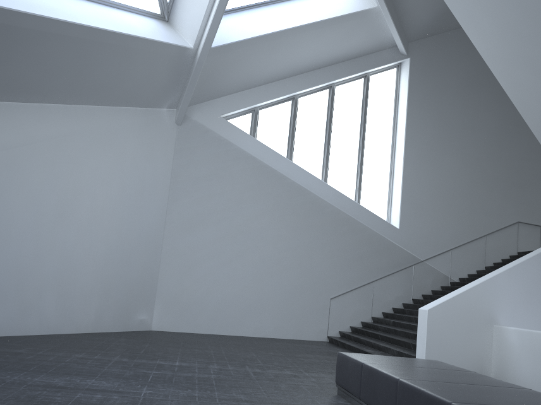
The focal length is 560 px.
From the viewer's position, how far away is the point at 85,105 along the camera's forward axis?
12.4 metres

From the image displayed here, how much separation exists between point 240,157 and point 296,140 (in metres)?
2.33

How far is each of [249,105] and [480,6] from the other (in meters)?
7.49

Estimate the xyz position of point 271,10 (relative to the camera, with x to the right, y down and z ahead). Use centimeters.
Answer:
(3, -525, 1536)

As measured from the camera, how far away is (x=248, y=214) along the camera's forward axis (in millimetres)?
16031

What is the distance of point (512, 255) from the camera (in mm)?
19749

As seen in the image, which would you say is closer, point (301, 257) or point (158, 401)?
point (158, 401)

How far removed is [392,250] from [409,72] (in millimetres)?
6088

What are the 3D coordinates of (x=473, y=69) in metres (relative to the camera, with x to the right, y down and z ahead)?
(7.26, -4.76, 20.13)

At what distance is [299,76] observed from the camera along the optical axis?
1720 cm

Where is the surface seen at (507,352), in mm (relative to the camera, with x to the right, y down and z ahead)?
(4413, 2804, 10392)

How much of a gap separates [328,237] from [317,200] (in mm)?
1178

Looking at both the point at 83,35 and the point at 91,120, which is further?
the point at 91,120

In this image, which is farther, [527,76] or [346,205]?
[346,205]

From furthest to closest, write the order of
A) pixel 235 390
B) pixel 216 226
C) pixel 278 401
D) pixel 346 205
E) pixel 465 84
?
1. pixel 465 84
2. pixel 346 205
3. pixel 216 226
4. pixel 235 390
5. pixel 278 401

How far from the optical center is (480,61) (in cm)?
2031

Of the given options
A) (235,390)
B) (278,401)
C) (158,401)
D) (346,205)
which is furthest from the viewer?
(346,205)

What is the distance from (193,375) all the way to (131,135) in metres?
7.28

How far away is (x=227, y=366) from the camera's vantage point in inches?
369

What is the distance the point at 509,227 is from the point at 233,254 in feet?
34.5

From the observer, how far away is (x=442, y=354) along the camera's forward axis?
33.4 ft

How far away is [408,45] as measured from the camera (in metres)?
19.0

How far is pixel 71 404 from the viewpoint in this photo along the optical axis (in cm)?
559
